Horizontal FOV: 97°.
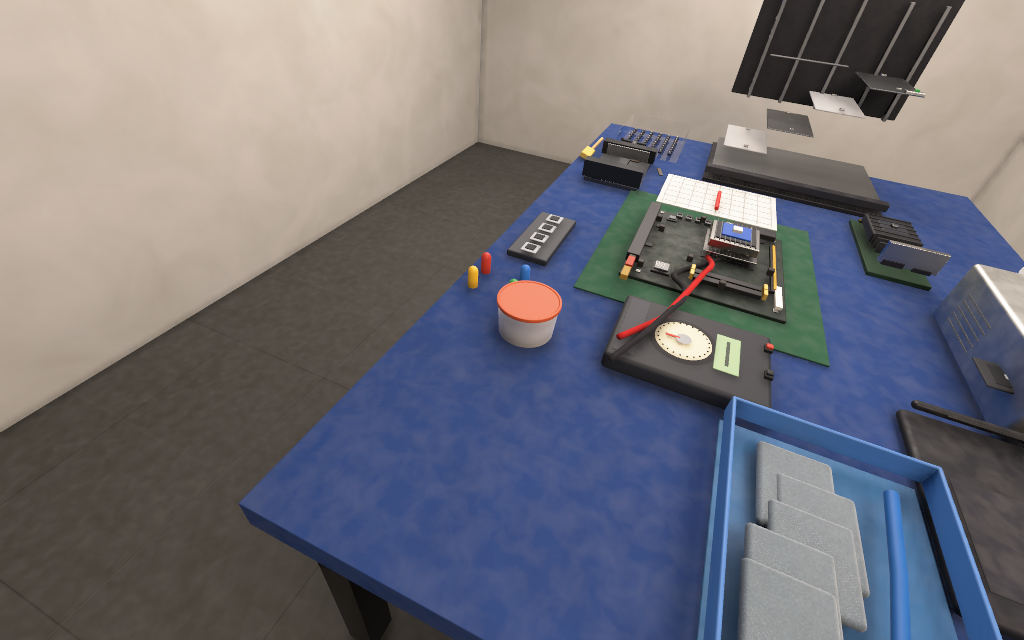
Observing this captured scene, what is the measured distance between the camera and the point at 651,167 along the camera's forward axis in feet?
6.786

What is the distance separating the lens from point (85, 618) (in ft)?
4.019

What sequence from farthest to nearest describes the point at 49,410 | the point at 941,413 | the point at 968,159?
the point at 968,159 → the point at 49,410 → the point at 941,413

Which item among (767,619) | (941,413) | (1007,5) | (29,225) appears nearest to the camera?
(767,619)

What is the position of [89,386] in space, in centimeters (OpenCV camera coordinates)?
(-167.3, 26.3, 180.5)

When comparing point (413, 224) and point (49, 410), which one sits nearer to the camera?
point (49, 410)

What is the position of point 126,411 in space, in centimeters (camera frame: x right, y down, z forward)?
(-146.4, 34.7, 173.1)

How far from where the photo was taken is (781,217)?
5.797 feet

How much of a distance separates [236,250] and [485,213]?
1.565 m

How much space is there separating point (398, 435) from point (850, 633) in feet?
2.540

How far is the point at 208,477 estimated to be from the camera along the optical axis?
1.556 metres

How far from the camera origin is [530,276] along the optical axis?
1.315 m

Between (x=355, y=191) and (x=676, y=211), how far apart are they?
82.28 inches

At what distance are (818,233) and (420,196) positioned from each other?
2510 mm

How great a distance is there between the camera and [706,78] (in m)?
3.304

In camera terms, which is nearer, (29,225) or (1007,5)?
(29,225)

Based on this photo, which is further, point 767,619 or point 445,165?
point 445,165

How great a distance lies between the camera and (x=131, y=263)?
6.046 ft

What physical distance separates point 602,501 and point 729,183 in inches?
65.26

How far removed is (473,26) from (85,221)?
3.044 metres

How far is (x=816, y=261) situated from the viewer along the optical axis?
1.521m

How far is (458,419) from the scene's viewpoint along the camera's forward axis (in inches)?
35.70

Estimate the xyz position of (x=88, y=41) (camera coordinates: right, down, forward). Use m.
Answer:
(-1.398, -0.919, 1.504)
